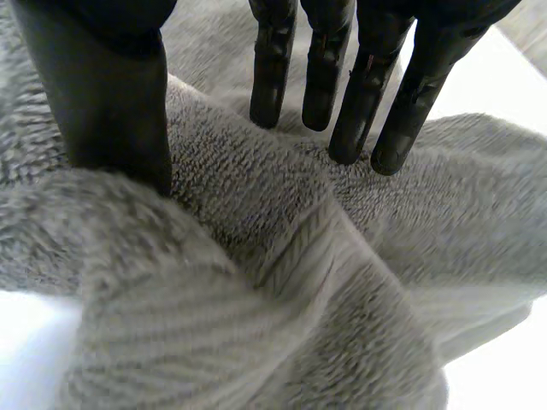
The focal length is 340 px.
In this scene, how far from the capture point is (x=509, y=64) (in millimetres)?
461

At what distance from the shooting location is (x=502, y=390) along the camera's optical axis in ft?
0.762

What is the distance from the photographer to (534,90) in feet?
1.460

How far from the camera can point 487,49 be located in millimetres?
461

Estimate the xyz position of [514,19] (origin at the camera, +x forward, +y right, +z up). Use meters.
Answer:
(0.502, 0.368, 0.275)

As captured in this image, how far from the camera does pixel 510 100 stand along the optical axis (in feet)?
1.332

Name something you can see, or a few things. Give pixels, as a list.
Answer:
- cloth (256, 283)

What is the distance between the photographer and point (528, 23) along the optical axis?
49.0 centimetres

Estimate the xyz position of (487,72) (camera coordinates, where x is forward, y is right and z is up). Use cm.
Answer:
(42.4, 27.6, 16.6)

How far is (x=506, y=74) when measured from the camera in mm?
440

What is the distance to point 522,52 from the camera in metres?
0.501
